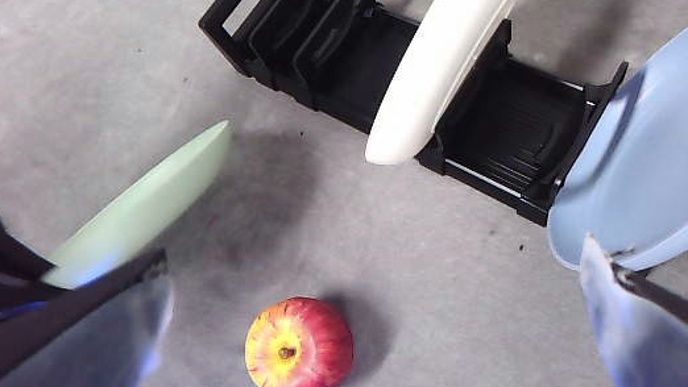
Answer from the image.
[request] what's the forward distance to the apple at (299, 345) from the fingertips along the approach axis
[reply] 20.5 cm
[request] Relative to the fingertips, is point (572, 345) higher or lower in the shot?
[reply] lower
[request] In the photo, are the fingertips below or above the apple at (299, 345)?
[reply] above
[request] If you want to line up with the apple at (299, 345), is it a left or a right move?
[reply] left
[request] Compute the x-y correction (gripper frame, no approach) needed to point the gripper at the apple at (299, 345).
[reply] left: 5.4 cm and down: 18.9 cm
